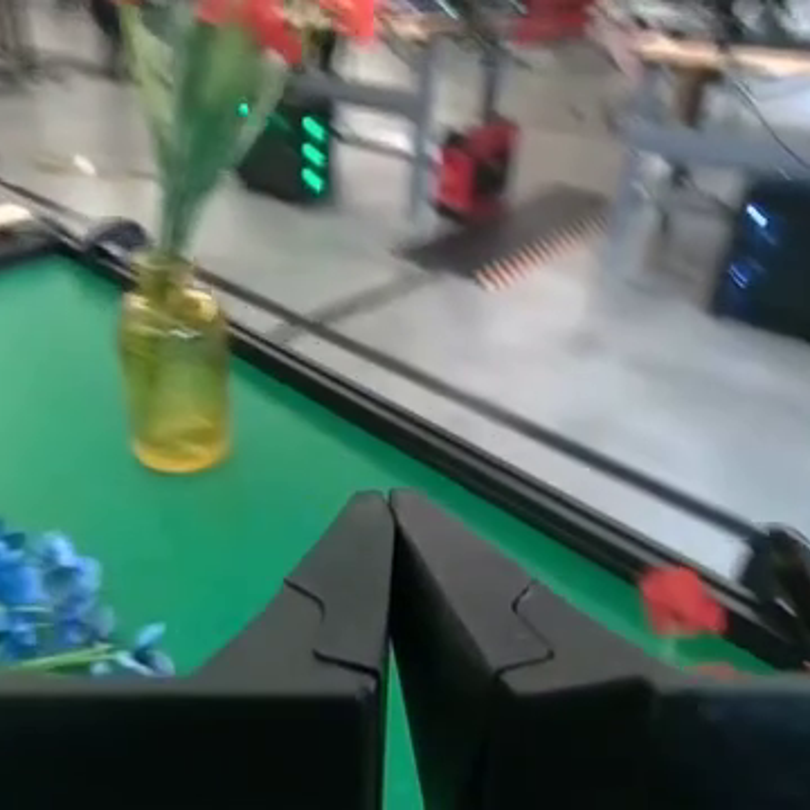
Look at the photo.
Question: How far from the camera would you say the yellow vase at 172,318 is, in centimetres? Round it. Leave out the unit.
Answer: 42

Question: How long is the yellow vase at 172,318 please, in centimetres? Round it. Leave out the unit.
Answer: 13

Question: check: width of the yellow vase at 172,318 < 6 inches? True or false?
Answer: True.

